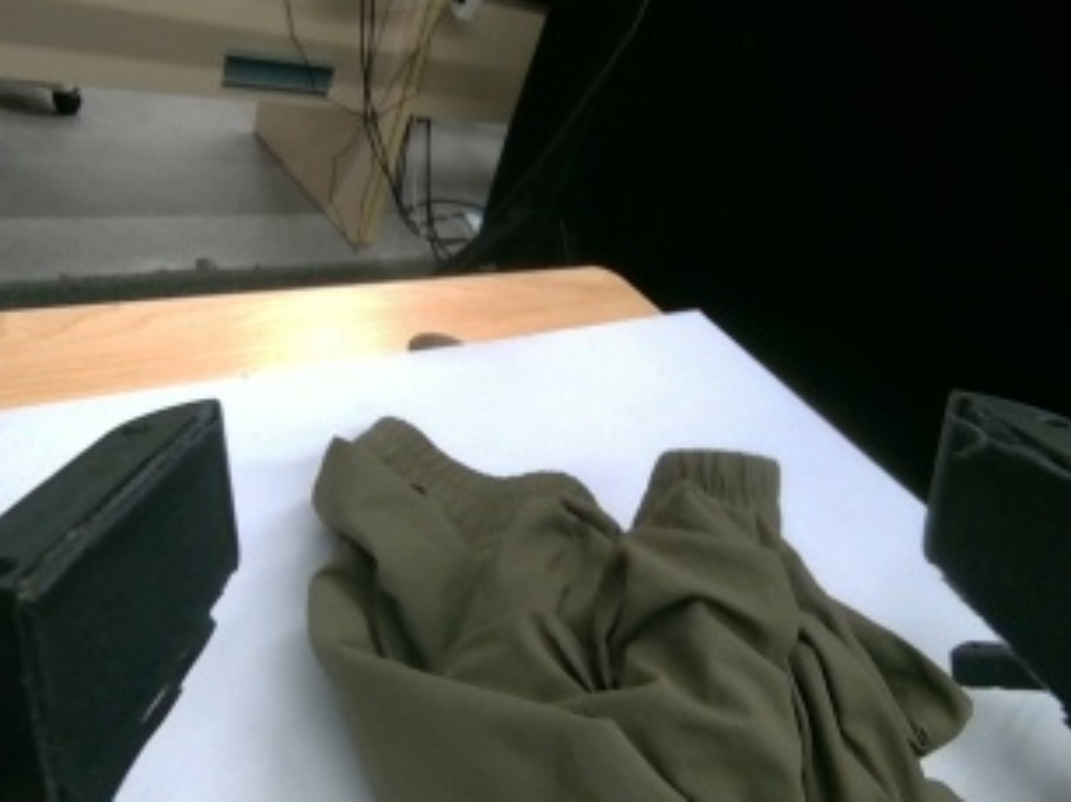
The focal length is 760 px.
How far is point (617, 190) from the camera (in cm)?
157.6
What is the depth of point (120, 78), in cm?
127.0
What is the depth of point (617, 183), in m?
1.561
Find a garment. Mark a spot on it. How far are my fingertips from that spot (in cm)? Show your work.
Where the fingertips would meet: pixel (566, 432), depth ≈ 11.4 cm
Garment: pixel (565, 656), depth ≈ 23.0 cm
Ahead = object depth - fingertip depth = 23.0 - 11.4 = 11.6 cm
Right of the fingertips ≈ 1.0 cm
Down from the fingertips ≈ 7.6 cm
Distance = √(ahead² + right² + down²) = √(11.6² + 1.0² + 7.6²) = 13.9 cm
